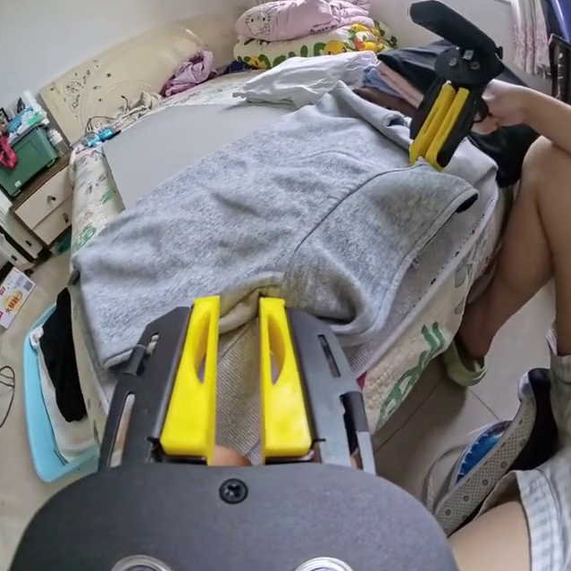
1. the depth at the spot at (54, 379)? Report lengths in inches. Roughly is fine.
20 in
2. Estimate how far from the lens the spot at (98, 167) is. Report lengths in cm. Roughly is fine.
92 cm
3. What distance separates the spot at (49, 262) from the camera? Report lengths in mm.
1601 mm
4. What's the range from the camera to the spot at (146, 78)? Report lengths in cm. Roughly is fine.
172 cm
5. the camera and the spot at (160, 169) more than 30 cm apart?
yes
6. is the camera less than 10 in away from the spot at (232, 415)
yes
